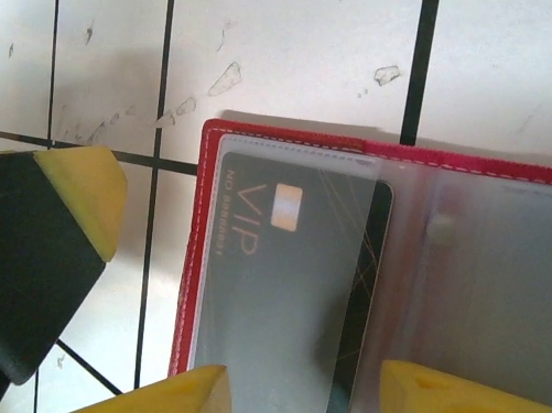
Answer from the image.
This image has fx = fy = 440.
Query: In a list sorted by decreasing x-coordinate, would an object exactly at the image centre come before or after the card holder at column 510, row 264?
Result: After
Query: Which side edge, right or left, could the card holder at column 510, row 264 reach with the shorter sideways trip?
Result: Right
